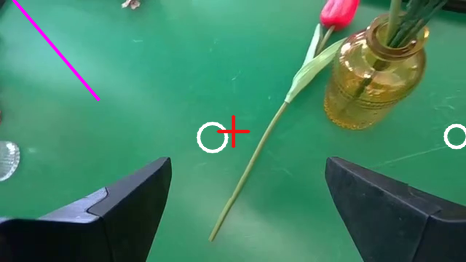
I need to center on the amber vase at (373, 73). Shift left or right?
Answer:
right
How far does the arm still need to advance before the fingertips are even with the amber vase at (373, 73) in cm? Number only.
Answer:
7.5
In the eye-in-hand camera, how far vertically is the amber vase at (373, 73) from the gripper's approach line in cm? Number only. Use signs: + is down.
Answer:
-3.4
